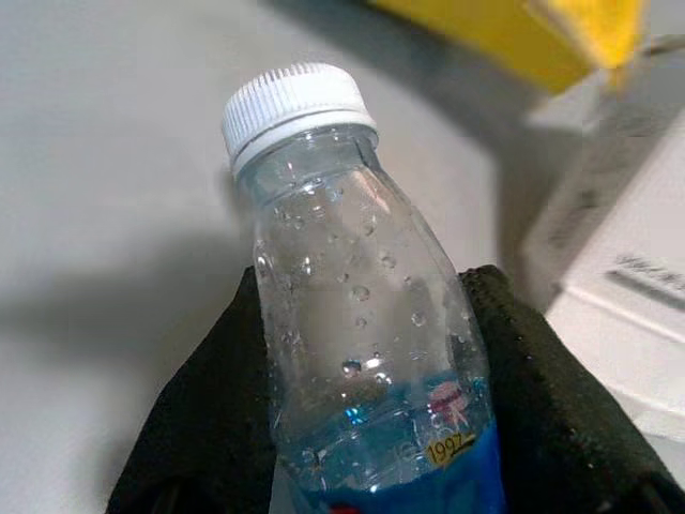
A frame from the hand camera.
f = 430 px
From the viewpoint of this shot, is the spot at pixel 243,361 under 4 inches away? Reply YES or NO.

YES.

Work out which of the spot at pixel 315,401 and the spot at pixel 640,327 is closer to the camera. Reply in plain English.

The spot at pixel 315,401 is closest.

What's the z-distance of the spot at pixel 343,145 from the camera, in inches? Roughly is fine. Reply in plain English.

Looks like 3 inches.

What distance separates the spot at pixel 244,453 from the spot at pixel 343,145, in inches? Roughly is fine. Reply in plain English.

Roughly 2 inches in a straight line.

Give me the depth of the spot at pixel 71,383. (Unit: inches) Roughly is fine. Reply in plain English.

4 inches, roughly.

Work out how far the spot at pixel 177,92 is from the spot at pixel 640,327. (Unit: inches) Roughly is fine. Reply in plain English.

Best guess: 5 inches.

